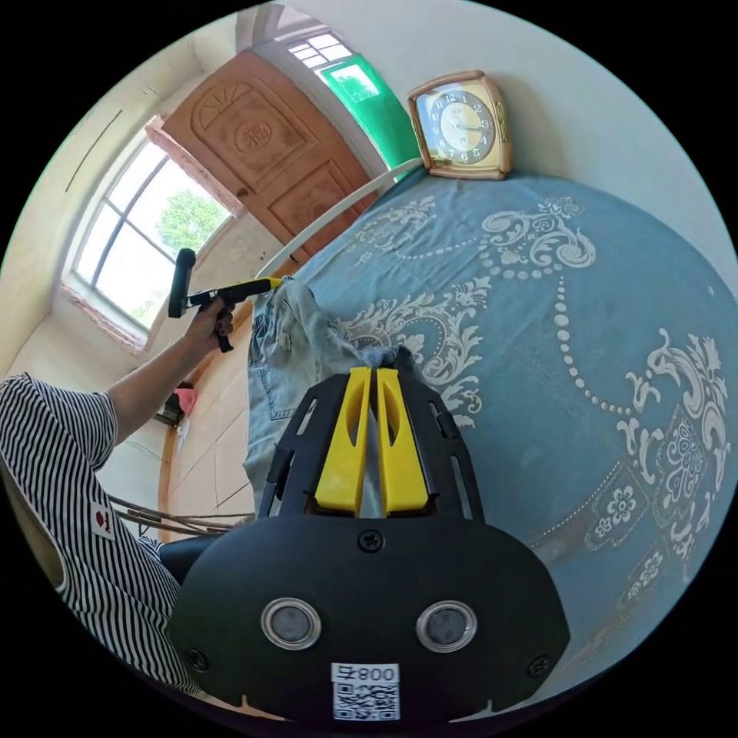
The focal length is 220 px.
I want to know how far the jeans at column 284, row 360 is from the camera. roughly 46.0 cm
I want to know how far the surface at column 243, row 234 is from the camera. roughly 215.2 cm
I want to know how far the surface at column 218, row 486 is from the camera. roughly 144.3 cm
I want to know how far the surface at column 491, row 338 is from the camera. roughly 27.4 cm
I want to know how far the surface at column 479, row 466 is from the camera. roughly 21.3 cm
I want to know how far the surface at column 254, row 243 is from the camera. roughly 228.4 cm
